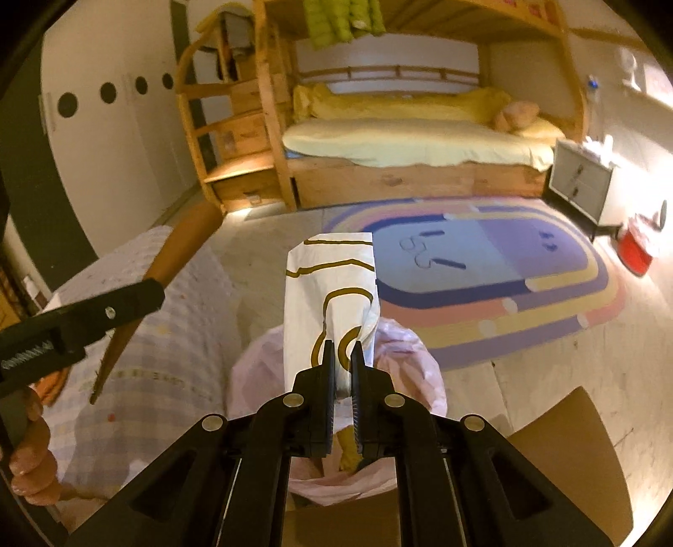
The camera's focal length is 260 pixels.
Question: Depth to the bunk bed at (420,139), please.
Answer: 1.032 meters from the camera.

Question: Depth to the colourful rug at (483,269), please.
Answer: 0.818 meters from the camera.

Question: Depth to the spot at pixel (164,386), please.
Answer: 0.189 meters from the camera.

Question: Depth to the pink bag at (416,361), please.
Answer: 0.323 meters from the camera.

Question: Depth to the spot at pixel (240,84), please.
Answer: 1.328 meters from the camera.

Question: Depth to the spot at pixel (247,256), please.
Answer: 1.052 meters from the camera.

